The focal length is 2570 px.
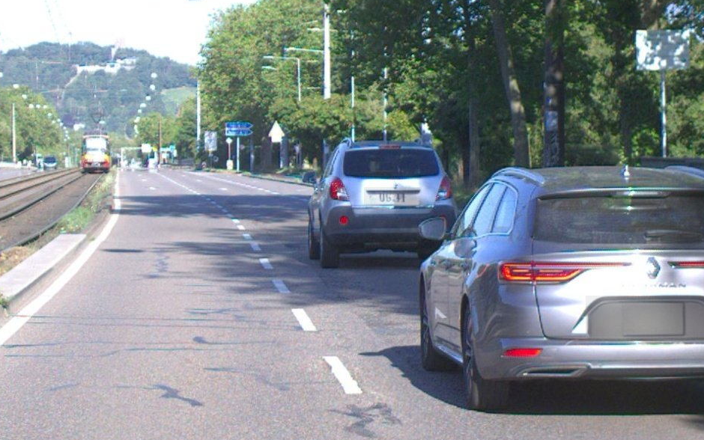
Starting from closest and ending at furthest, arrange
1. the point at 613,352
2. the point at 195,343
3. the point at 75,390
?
the point at 613,352
the point at 75,390
the point at 195,343

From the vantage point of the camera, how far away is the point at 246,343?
20322 mm

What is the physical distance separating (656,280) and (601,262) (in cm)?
31

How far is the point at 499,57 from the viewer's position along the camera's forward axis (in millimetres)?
74643

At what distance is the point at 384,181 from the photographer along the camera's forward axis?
33.0m

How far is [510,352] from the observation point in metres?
14.3

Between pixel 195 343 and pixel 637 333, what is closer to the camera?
pixel 637 333

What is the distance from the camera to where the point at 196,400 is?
15847 millimetres

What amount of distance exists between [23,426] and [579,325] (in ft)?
10.1

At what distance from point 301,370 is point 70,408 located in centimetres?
317

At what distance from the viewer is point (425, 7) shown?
243 ft

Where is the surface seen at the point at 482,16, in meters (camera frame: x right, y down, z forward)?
(3.67, -5.67, 72.12)

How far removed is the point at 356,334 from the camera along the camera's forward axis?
2198 centimetres

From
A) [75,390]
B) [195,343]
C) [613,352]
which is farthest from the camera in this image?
[195,343]

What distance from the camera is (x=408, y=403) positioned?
15774mm

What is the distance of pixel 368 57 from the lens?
76663 mm

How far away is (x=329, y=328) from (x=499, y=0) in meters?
53.9

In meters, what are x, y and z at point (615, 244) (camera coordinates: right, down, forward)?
(1.41, 0.13, 13.86)

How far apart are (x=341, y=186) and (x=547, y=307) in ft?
72.7

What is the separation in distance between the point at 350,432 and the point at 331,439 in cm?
36

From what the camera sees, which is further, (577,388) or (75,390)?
(75,390)

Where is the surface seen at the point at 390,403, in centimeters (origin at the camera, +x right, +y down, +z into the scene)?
(24, 112, 1580)
